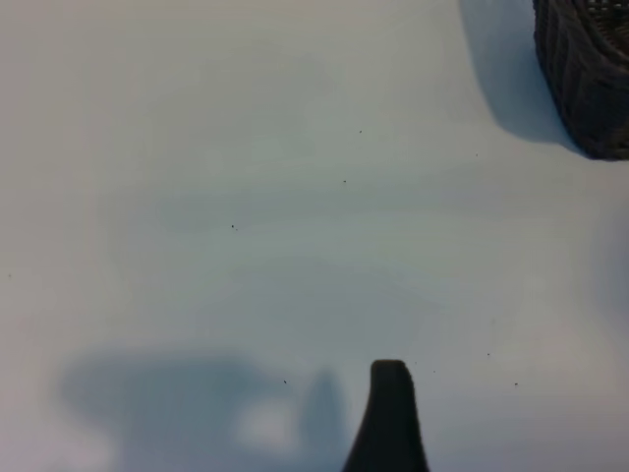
### Taking depth into account, what's the distance between the spot at pixel (73, 304) and the spot at pixel (510, 317)?
around 28.4cm

### the depth at the spot at pixel (73, 304)?
around 33.5cm

### What's the camera's distance to the spot at pixel (264, 379)?
around 31.1cm

